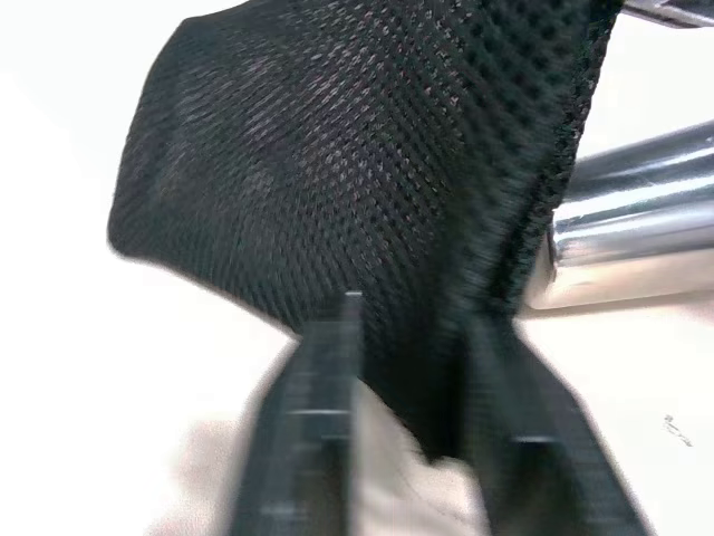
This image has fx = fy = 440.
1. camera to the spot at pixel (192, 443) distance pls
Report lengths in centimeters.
10.3
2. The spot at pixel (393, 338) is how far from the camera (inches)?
3.7
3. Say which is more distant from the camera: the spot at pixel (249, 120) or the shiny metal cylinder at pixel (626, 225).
spot at pixel (249, 120)
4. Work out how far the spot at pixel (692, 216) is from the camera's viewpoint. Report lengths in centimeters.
10.7
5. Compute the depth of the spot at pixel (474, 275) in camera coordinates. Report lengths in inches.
3.1
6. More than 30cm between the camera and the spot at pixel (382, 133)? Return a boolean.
False
